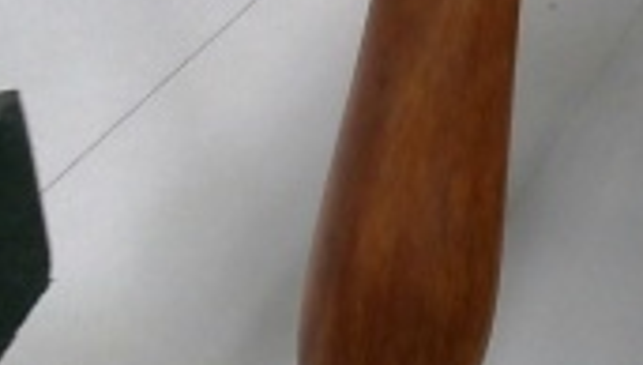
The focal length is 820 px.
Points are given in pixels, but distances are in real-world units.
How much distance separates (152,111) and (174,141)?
0.010 meters

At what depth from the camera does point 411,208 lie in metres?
0.122

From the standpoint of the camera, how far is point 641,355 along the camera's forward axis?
0.199 metres

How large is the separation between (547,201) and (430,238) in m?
0.106

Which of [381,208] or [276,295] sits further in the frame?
[276,295]

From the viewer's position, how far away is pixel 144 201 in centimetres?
19.4

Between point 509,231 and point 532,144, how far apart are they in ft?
0.098

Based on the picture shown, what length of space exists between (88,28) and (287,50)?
53mm

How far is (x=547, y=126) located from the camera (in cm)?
23.1

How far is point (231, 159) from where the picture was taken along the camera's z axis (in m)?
0.204

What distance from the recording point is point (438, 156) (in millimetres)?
122

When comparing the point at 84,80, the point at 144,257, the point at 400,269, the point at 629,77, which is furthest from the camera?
the point at 629,77

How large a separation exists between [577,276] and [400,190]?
0.341 feet

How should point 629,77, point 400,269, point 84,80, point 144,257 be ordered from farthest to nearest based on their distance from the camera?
1. point 629,77
2. point 84,80
3. point 144,257
4. point 400,269

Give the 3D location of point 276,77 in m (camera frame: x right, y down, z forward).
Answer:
(-0.012, -0.028, 0.221)

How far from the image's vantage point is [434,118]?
122 millimetres

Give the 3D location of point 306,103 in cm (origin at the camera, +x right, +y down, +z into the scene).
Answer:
(-0.4, -2.1, 21.8)

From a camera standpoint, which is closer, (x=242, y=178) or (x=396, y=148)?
(x=396, y=148)

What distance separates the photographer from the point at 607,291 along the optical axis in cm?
20.7

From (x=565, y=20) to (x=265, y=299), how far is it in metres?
0.136

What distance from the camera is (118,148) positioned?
0.200 m

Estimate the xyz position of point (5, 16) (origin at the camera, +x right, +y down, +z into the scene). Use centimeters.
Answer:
(-8.1, -4.2, 21.3)
